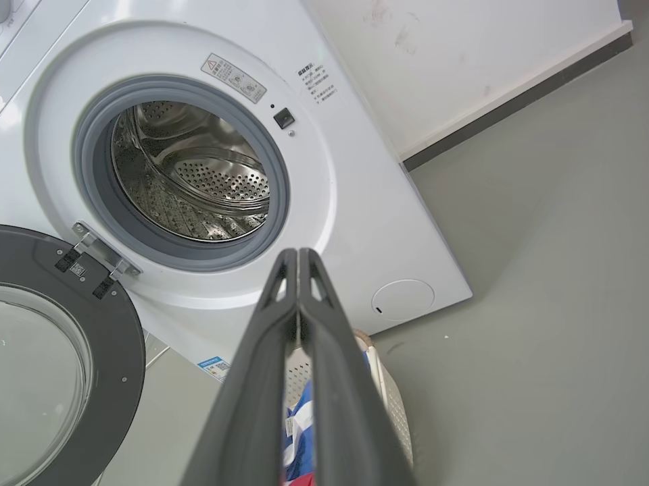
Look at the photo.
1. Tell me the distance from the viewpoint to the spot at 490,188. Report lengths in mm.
around 850 mm
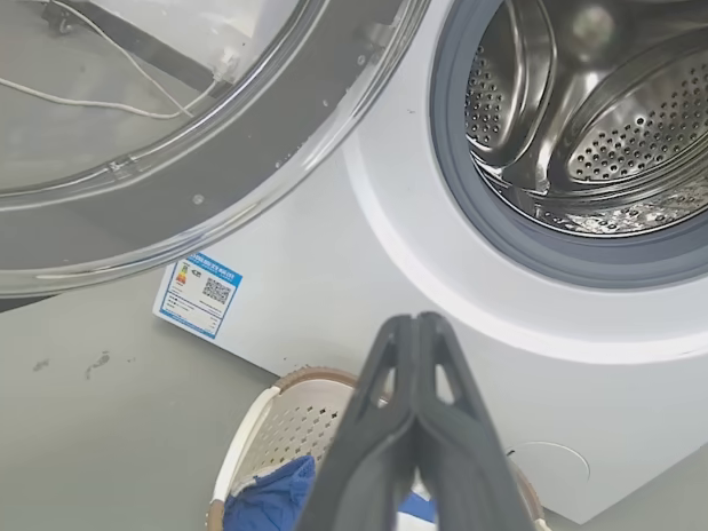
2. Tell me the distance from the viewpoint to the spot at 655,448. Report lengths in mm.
around 585 mm
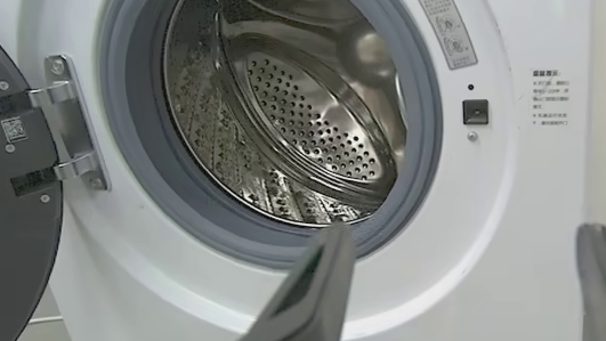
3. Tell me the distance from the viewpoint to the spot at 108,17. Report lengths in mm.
around 590 mm
